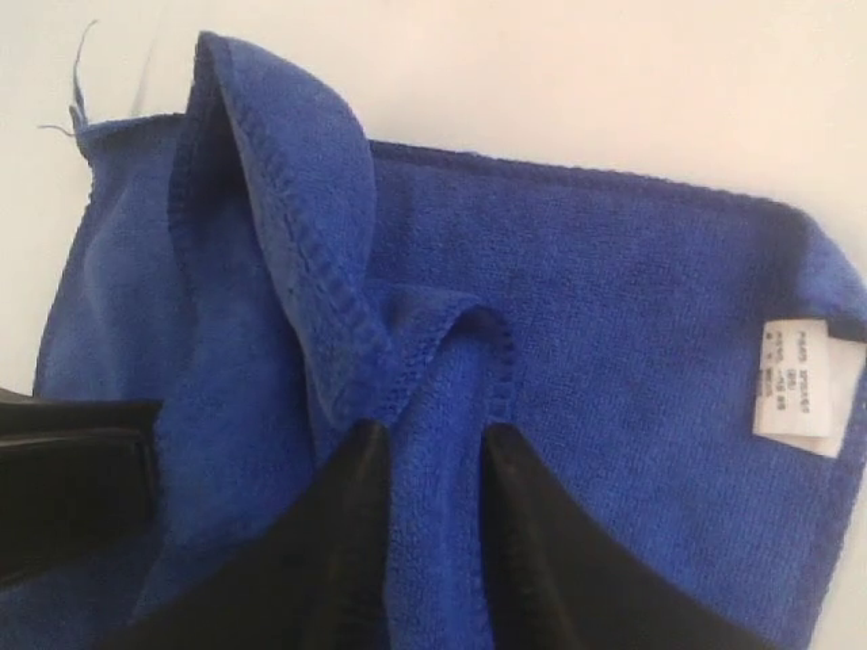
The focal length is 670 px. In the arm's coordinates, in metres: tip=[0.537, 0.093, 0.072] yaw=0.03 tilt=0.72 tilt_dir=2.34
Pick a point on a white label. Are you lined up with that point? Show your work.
White label: pixel (809, 383)
Going straight down, the gripper lands at: (548, 453)
Gap right in the image ~ 0.060 m
Gap up in the image ~ 0.018 m
Image right, in the arm's axes = (cos(yaw), sin(yaw)) = (cos(0.03), sin(0.03)) = (1.000, 0.030)
Image up, in the arm's axes = (-sin(yaw), cos(yaw)) = (-0.030, 1.000)
Move = gap right * image right + gap up * image up = 0.060 * (1.000, 0.030) + 0.018 * (-0.030, 1.000) = (0.059, 0.020) m
New position = tip + move = (0.537, 0.093) + (0.059, 0.020) = (0.596, 0.113) m
Length of the move = sqrt(0.059**2 + 0.020**2) = 0.062 m
Lined up (within 0.02 m)? 0.062 >= 0.02, so no
